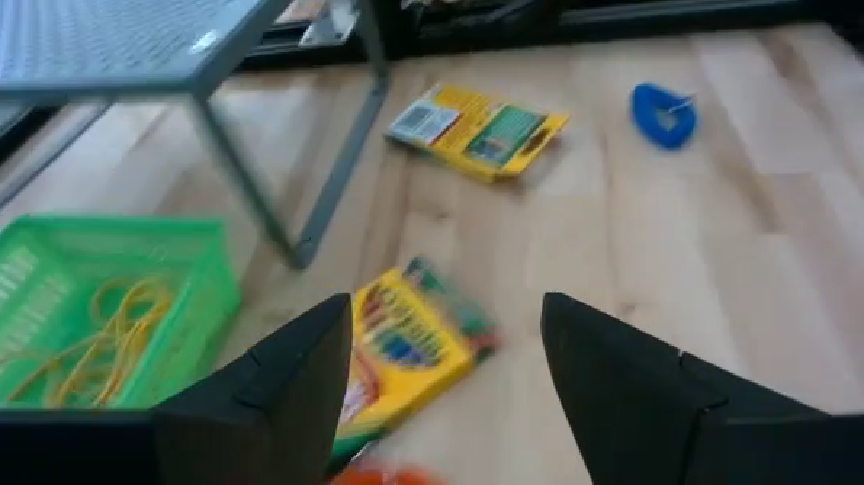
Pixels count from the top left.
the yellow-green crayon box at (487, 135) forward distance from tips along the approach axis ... 23.5 centimetres
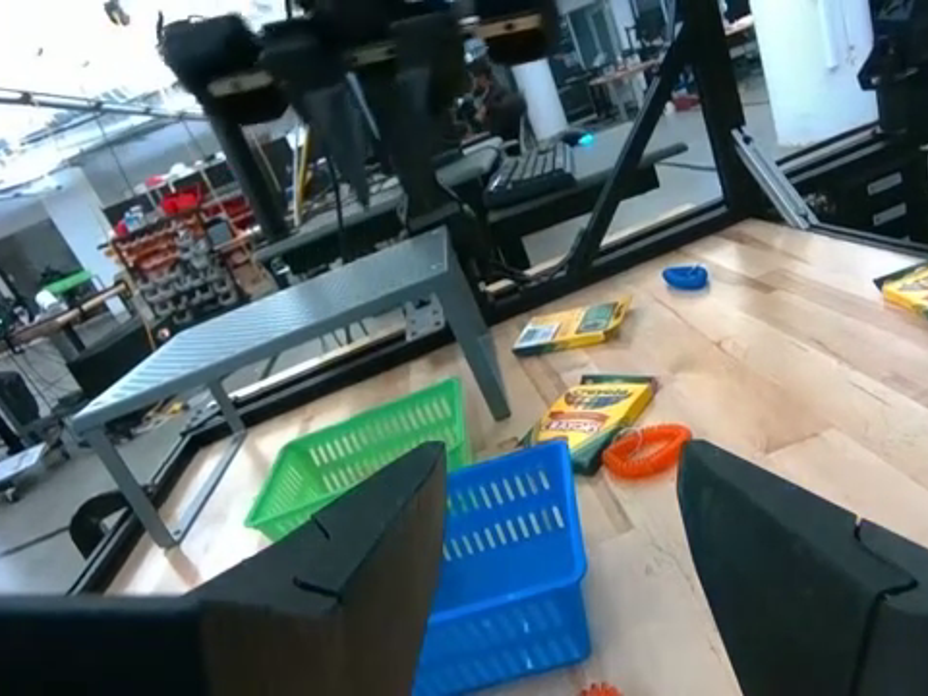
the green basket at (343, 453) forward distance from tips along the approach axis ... 34.0 centimetres
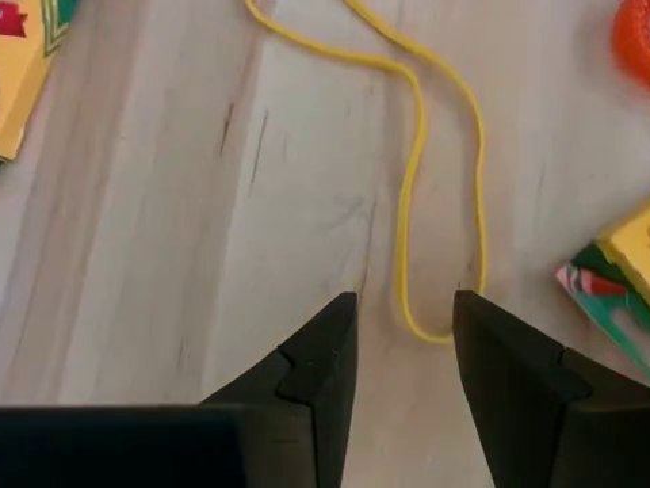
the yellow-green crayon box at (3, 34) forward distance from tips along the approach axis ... 6.5 centimetres
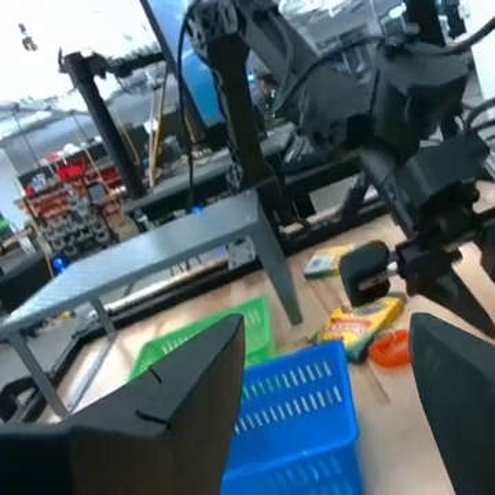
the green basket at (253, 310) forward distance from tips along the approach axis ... 34.8 centimetres
